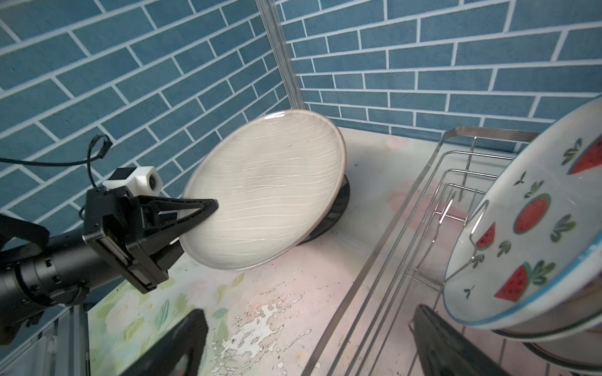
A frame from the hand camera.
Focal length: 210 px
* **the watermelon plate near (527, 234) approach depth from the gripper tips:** 3.3 in
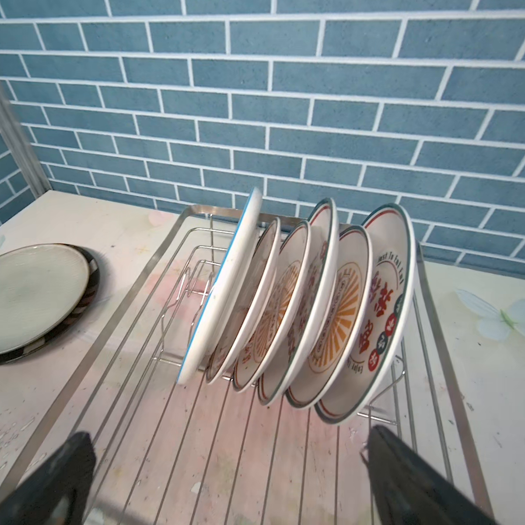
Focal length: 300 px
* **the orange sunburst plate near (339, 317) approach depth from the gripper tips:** 5.6 in
